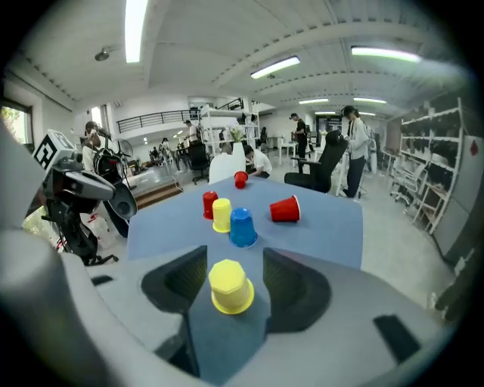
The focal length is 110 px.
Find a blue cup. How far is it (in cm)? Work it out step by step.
Position in the image: (243, 233)
Edge pixels: (231, 227), (253, 227)
Span in pixels = 253 - 231 = 22 px
Actual span ≈ 5.1 cm
Distance = focal length · actual span / span in pixels = 110 · 5.1 / 22 = 25.5 cm
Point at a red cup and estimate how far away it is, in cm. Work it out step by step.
Position in the image: (286, 210)
Edge pixels: (285, 199), (285, 221)
Span in pixels = 221 - 199 = 22 px
Actual span ≈ 6.0 cm
Distance = focal length · actual span / span in pixels = 110 · 6.0 / 22 = 30.0 cm
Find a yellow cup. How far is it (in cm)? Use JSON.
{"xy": [232, 290], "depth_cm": 11.3}
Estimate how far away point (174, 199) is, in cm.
54.3
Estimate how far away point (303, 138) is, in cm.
307.1
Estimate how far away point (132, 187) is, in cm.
276.7
